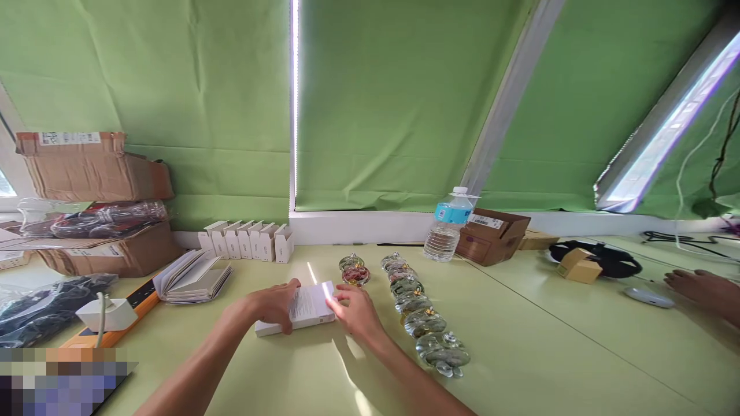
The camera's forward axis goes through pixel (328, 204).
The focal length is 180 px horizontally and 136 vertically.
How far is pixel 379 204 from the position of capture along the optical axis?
0.747 m

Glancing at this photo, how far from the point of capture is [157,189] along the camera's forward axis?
20.87 inches

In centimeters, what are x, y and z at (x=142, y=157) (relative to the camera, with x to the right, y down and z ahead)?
(-51.7, -17.3, 50.1)

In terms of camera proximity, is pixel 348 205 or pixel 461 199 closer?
pixel 461 199

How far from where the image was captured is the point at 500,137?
64.1 centimetres

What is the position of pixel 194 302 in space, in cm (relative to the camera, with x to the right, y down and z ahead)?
(-29.5, 28.5, 39.8)

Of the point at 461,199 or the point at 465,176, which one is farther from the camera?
the point at 465,176

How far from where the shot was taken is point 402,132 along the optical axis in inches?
25.76

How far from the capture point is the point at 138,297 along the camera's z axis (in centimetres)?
38.0

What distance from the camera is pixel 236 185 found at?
585 mm

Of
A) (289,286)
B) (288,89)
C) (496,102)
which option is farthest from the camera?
(496,102)

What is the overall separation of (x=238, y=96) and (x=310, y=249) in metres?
0.638

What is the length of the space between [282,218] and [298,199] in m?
0.137

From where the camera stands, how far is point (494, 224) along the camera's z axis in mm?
544

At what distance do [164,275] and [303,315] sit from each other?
0.310 meters

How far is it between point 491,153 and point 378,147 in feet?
1.367

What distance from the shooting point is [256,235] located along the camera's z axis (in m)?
0.531

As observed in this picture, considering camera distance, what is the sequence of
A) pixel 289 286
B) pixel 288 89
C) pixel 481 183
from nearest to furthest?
pixel 289 286
pixel 288 89
pixel 481 183

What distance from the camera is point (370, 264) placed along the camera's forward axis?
0.545m

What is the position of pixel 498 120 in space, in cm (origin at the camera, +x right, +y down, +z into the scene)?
(58.0, -37.8, 62.0)

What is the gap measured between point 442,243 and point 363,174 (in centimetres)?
40.9

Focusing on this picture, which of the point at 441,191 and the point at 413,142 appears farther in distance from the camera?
the point at 441,191

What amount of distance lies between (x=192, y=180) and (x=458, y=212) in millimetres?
822
